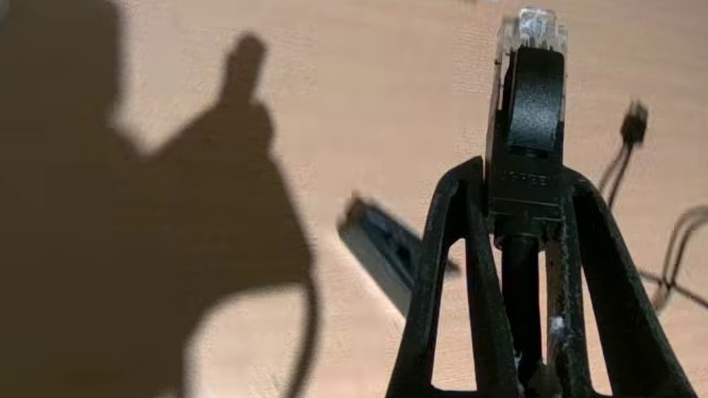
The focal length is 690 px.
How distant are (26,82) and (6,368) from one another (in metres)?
0.112

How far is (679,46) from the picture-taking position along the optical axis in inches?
18.94

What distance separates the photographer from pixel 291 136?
0.336 meters

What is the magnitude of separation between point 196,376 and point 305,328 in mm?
50

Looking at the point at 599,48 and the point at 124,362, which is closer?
the point at 124,362

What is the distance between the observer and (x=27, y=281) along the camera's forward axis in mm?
278

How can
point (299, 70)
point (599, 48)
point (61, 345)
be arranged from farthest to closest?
point (599, 48), point (299, 70), point (61, 345)

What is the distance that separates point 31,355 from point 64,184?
67 millimetres

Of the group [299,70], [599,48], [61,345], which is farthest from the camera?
[599,48]

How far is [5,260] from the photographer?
10.92 inches

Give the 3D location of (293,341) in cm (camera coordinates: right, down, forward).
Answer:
(-2.6, 6.3, 31.1)

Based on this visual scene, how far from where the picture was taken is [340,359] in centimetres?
31.6

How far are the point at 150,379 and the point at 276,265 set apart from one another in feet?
0.229

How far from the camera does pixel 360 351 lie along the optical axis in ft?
1.052

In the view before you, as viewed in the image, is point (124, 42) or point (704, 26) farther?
point (704, 26)

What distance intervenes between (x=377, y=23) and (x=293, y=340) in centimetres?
17.1

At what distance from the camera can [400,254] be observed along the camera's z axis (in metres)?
0.331

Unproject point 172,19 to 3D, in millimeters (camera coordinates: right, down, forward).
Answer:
(-80, -81, 327)

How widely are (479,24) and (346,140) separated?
11.7 centimetres

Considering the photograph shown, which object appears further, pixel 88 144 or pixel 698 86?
pixel 698 86

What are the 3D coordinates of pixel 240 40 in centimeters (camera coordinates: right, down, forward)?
(-5.2, -7.5, 33.8)

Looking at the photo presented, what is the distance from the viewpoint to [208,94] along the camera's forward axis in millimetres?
326

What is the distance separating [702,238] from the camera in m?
0.441
